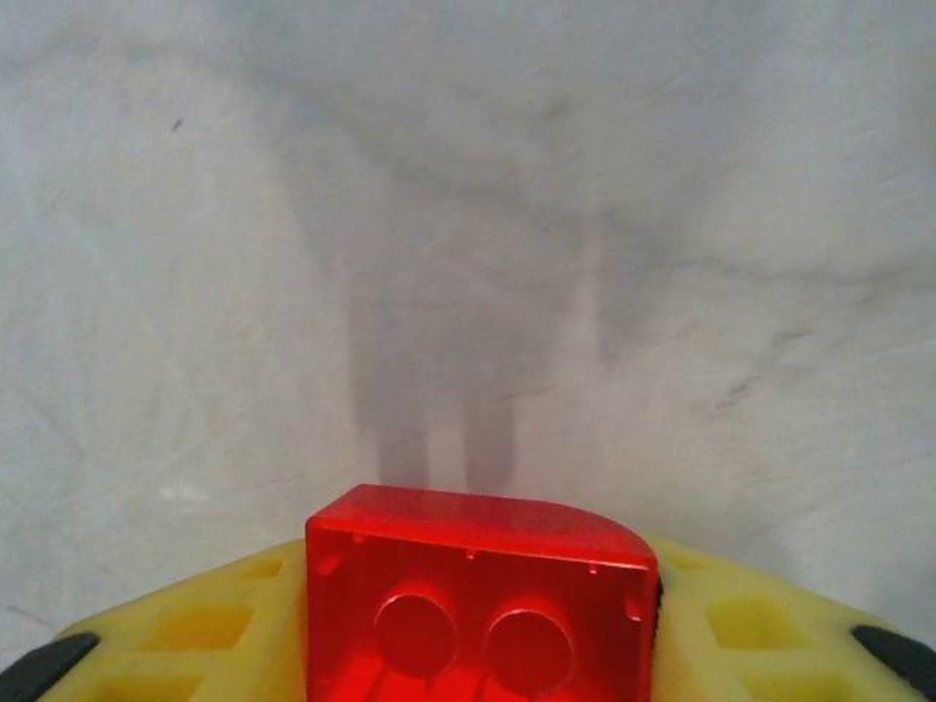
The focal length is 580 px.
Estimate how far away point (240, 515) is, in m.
0.111
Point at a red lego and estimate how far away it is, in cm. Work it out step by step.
Pixel: (473, 598)
Edge pixels: (307, 593), (657, 593)
Size in pixels = 657 - 307 = 350 px
Real size ≈ 4.6 cm
Depth = focal length · real size / size in pixels = 580 · 4.6 / 350 = 7.6 cm
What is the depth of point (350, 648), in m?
0.078
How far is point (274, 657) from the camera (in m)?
0.064
